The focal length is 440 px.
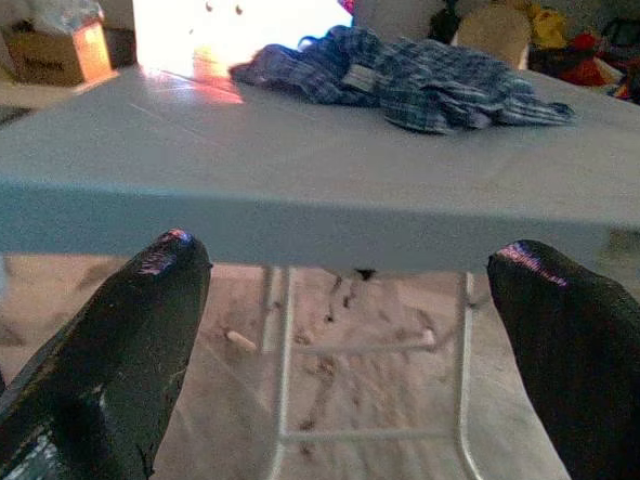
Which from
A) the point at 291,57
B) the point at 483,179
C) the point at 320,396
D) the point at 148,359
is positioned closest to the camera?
the point at 148,359

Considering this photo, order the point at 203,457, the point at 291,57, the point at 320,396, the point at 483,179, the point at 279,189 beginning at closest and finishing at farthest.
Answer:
the point at 279,189, the point at 483,179, the point at 291,57, the point at 203,457, the point at 320,396

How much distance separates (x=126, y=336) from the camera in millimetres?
64

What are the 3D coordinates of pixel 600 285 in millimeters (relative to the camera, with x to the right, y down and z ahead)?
(47, 8, 75)

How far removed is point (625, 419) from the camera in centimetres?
6.3

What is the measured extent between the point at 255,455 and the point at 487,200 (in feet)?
2.683

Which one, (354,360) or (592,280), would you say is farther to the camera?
(354,360)

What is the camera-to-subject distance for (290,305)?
0.755 meters

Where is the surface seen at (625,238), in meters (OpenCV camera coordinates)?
(0.173, -0.001, 0.250)

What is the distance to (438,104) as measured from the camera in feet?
1.231

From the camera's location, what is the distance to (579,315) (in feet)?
0.238

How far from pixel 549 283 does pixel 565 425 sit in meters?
0.024

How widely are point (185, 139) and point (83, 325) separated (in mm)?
255

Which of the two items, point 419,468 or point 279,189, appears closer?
point 279,189

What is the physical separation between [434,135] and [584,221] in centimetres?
15.3

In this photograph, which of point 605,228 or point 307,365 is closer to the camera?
point 605,228

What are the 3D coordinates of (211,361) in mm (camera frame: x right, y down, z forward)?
(-268, 300, 1095)

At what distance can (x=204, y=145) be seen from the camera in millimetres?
290

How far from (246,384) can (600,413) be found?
41.12 inches

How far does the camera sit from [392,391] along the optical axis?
105.9 centimetres

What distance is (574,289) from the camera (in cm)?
7.5

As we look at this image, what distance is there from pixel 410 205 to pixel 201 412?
88.7cm

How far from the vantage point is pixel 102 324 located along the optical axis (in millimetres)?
65
